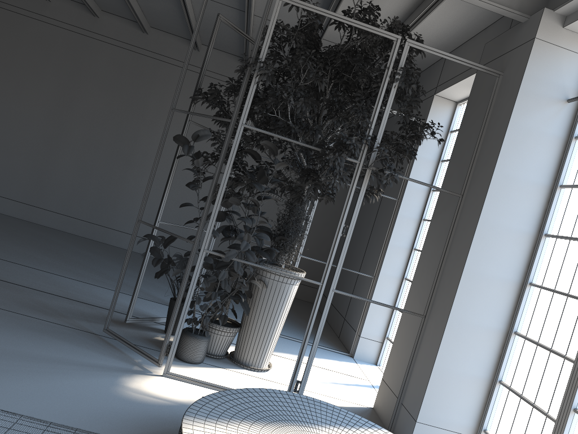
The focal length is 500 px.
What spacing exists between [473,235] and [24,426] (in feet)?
11.4

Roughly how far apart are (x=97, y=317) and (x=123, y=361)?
3.74ft

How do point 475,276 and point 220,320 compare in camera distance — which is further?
point 220,320

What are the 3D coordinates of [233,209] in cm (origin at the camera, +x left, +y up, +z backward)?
(62, 9, -565)

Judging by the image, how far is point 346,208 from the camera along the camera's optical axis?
4377 mm

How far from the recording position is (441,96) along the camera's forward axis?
680cm

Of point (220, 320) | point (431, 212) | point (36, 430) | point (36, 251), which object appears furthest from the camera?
point (36, 251)

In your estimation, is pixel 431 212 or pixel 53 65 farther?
pixel 53 65

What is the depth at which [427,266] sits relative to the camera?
484cm

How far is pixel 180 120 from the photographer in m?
9.93

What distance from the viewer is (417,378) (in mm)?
4330

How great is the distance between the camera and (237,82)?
4.90m

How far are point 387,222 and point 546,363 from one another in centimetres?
367

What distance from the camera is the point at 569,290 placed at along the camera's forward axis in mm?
3657

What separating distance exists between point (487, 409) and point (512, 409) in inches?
10.8

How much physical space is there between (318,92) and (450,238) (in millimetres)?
1886

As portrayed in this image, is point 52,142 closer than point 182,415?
No

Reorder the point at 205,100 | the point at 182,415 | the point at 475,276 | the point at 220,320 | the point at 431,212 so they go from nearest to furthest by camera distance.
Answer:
the point at 182,415
the point at 475,276
the point at 220,320
the point at 205,100
the point at 431,212

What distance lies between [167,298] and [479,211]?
14.8 ft

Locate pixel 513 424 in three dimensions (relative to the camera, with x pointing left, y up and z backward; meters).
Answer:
(-1.71, -1.58, -3.83)

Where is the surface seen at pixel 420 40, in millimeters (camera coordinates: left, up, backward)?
(-1222, 1631, -4642)

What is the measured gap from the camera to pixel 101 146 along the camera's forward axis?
9.80 meters

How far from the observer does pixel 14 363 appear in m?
3.69
